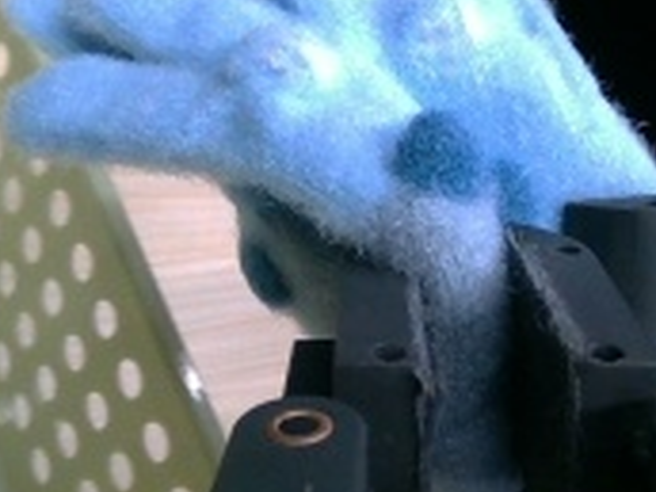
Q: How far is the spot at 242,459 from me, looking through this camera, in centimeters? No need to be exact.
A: 7 centimeters
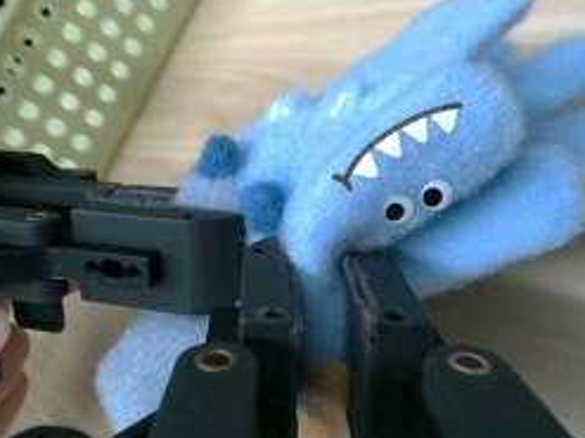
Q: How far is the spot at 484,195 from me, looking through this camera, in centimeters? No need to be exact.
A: 9 centimeters
